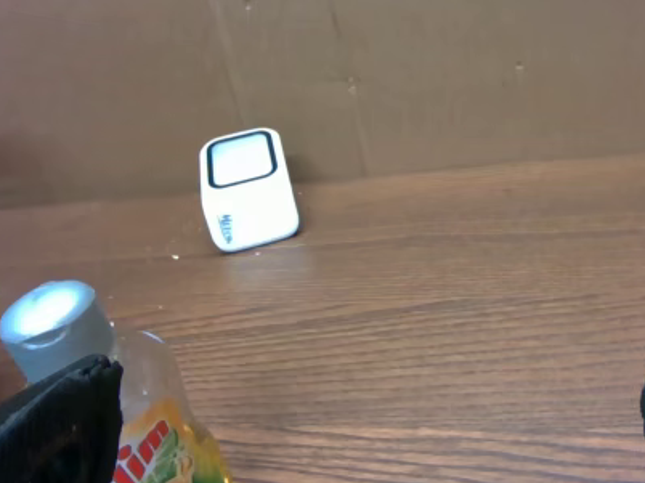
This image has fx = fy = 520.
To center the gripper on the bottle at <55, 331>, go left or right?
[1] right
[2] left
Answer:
2
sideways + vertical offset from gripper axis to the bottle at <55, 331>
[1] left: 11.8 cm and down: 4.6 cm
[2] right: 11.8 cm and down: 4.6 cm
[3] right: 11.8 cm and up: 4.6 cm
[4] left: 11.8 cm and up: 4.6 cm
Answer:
1
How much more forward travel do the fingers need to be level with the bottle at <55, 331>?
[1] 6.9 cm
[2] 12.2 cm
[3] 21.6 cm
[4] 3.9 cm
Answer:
1
